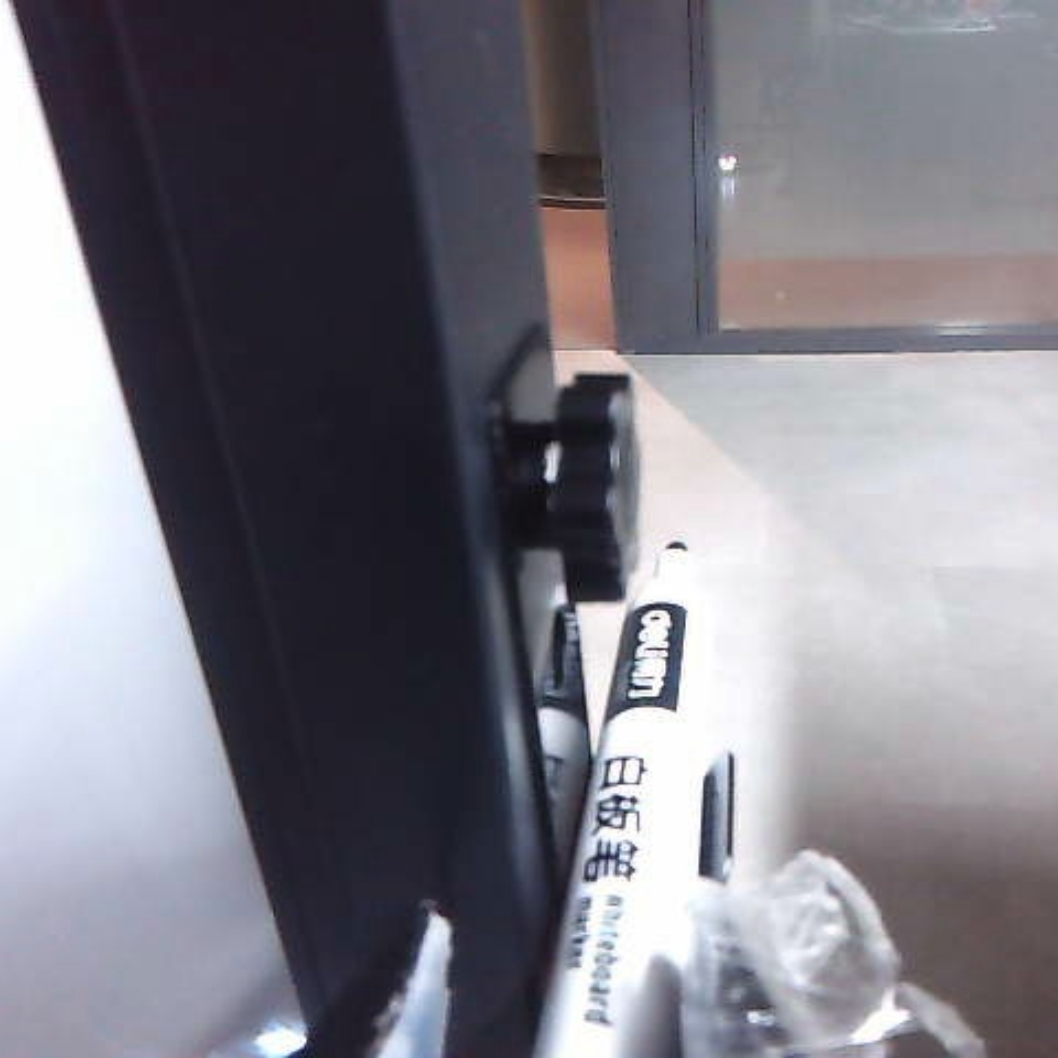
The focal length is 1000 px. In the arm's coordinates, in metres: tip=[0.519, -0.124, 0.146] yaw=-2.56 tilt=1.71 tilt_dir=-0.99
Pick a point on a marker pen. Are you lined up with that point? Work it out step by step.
Marker pen: at (627, 827)
Spot straight below the gripper: (571, 915)
Offset right in the picture ≈ 0.004 m
Offset up in the picture ≈ 0.014 m
Picture right, in the arm's axes = (cos(yaw), sin(yaw)) = (cos(-2.56), sin(-2.56)) = (-0.836, -0.549)
Picture up, in the arm's axes = (-sin(yaw), cos(yaw)) = (0.549, -0.836)
Move = offset right * picture right + offset up * picture up = 0.004 * (-0.836, -0.549) + 0.014 * (0.549, -0.836) = (0.004, -0.014) m
Target = tip + move = (0.519, -0.124) + (0.004, -0.014) = (0.523, -0.138) m
Distance to move = sqrt(0.004^2 + (-0.014)^2) = 0.015 m
Lined up (within 0.02 m)? 0.015 < 0.02, so yes
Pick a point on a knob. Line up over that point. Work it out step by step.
Knob: at (576, 483)
Spot straight below the gripper: (571, 915)
Offset right in the picture ≈ 0.002 m
Offset up in the picture ≈ 0.008 m
Picture right, in the arm's axes = (cos(yaw), sin(yaw)) = (cos(-2.56), sin(-2.56)) = (-0.836, -0.549)
Picture up, in the arm's axes = (-sin(yaw), cos(yaw)) = (0.549, -0.836)
Move = offset right * picture right + offset up * picture up = 0.002 * (-0.836, -0.549) + 0.008 * (0.549, -0.836) = (0.003, -0.008) m
Target = tip + move = (0.519, -0.124) + (0.003, -0.008) = (0.522, -0.132) m
Distance to move = sqrt(0.003^2 + (-0.008)^2) = 0.009 m
Already lined up (within 0.02 m)? 0.009 < 0.02, so yes
